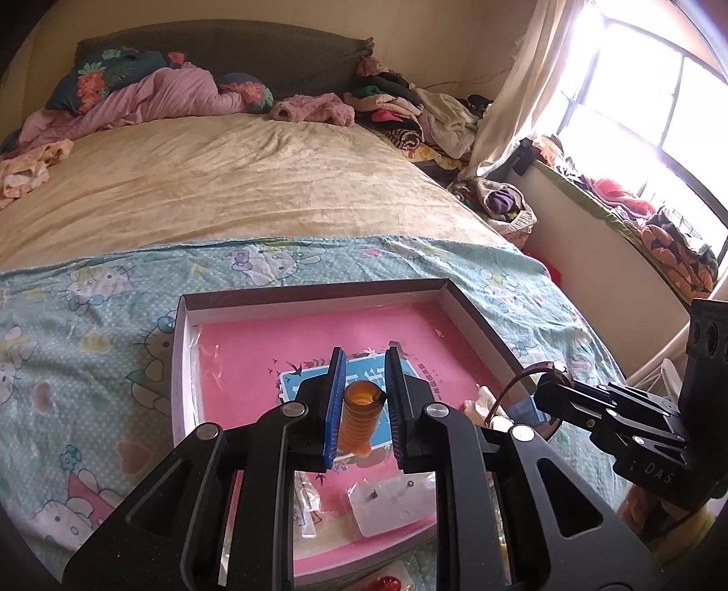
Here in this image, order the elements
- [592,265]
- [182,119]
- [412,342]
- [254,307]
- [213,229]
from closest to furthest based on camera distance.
[254,307] → [412,342] → [213,229] → [182,119] → [592,265]

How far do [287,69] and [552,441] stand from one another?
2.016m

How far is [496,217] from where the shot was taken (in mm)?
1386

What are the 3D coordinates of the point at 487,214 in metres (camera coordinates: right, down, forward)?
(0.682, -0.421, 1.405)

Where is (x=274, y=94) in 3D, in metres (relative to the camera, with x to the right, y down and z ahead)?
(-0.556, -1.220, 1.366)

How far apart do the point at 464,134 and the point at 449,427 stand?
5.926 ft

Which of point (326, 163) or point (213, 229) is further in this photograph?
point (326, 163)

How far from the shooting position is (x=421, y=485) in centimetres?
16.2

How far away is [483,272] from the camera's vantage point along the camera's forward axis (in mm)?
468

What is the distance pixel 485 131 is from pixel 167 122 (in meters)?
1.737

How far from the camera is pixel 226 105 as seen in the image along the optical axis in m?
0.962

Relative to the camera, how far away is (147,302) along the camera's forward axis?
0.725 ft

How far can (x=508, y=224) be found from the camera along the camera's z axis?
4.422 ft

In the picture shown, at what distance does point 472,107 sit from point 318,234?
198.1 centimetres

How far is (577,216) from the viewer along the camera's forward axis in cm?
129.5

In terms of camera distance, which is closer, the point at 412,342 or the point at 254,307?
the point at 254,307

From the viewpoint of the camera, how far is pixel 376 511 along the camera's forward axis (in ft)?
0.475
